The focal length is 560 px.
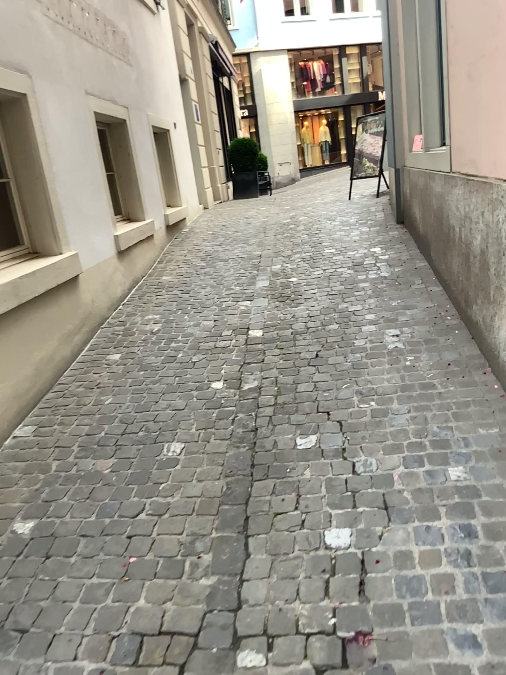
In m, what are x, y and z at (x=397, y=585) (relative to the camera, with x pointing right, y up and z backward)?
(0.46, -0.80, -1.75)

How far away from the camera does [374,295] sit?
4.25 metres

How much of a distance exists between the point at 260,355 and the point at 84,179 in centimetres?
216

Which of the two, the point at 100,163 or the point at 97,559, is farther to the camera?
the point at 100,163

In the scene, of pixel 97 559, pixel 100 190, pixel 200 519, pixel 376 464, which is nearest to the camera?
pixel 97 559

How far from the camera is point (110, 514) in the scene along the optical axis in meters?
2.29

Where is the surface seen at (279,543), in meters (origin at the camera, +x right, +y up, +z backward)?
(0.10, -0.77, -2.02)

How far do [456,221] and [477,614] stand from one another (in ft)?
7.75

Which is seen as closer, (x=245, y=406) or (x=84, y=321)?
(x=245, y=406)

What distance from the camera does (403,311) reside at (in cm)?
386

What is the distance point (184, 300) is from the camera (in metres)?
4.82

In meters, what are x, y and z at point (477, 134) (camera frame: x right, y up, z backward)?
(1.21, 1.05, -3.01)

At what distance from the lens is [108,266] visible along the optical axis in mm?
4809

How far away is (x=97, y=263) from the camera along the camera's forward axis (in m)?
4.61

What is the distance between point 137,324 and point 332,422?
2.16 metres

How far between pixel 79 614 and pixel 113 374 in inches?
73.7

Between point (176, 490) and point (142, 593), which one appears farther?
point (176, 490)

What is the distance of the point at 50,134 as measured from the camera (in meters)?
3.87

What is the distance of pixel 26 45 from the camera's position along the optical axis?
3672 mm

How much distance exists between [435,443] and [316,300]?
2115 millimetres

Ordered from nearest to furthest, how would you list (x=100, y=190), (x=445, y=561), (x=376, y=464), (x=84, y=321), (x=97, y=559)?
1. (x=445, y=561)
2. (x=97, y=559)
3. (x=376, y=464)
4. (x=84, y=321)
5. (x=100, y=190)

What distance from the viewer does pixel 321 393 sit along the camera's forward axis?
3.00 m

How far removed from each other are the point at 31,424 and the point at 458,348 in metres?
2.42
